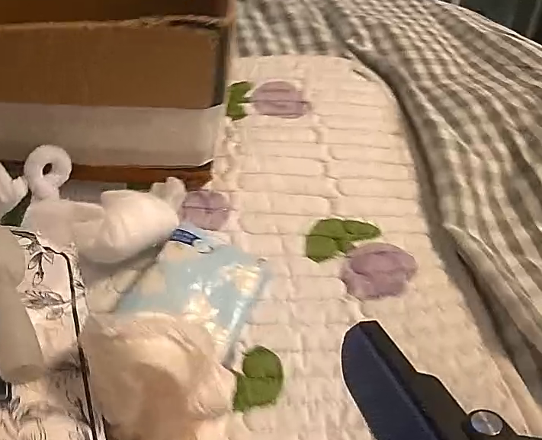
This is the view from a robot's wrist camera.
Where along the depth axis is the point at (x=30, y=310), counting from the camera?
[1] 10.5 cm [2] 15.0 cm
[2]
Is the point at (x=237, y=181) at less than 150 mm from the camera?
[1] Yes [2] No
[2]
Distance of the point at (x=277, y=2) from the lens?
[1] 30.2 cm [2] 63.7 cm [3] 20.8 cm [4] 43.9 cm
[4]
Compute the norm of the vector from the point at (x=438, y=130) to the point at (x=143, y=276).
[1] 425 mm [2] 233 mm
[2]
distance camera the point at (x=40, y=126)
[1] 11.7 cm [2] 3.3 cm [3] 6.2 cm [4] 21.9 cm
[4]
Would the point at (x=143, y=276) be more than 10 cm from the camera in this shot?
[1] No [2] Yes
[2]
